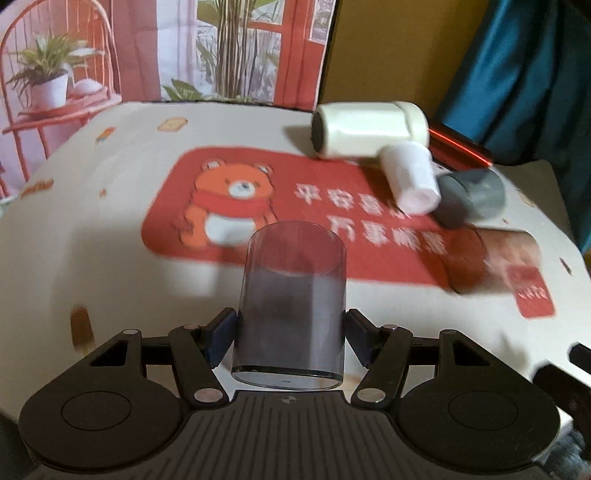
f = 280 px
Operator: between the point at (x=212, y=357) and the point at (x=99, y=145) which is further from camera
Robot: The point at (x=99, y=145).
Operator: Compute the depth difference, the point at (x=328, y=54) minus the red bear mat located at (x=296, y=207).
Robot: 239mm.
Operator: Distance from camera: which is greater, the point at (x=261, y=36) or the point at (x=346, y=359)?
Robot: The point at (x=261, y=36).
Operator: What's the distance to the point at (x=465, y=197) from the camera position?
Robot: 243mm.
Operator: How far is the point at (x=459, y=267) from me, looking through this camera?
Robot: 219mm.
